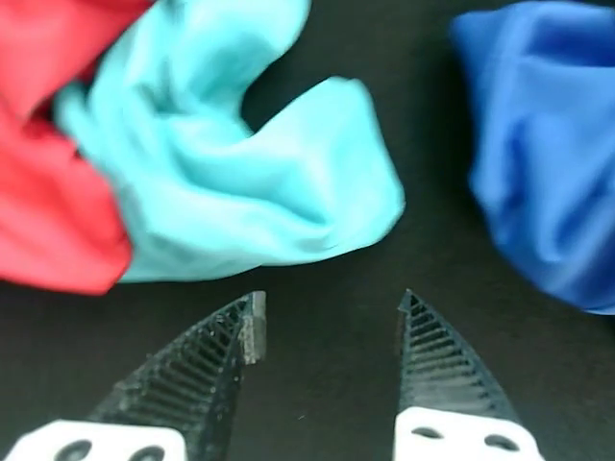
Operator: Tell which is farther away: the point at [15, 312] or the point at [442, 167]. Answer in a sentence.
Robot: Of the point at [15, 312] and the point at [442, 167], the one sitting further away is the point at [15, 312].
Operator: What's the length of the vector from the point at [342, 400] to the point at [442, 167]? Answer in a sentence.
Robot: The straight-line distance between the point at [342, 400] and the point at [442, 167] is 123 mm.
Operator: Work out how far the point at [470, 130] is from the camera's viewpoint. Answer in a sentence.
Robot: The camera is separated from the point at [470, 130] by 191 mm.
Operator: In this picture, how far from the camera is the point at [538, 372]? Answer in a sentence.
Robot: The camera depth at the point at [538, 372] is 194 mm.
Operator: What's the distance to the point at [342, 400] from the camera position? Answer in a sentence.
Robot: The estimated depth of the point at [342, 400] from the camera is 217 mm.
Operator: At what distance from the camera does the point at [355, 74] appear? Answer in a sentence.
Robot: The point at [355, 74] sits 197 mm from the camera.
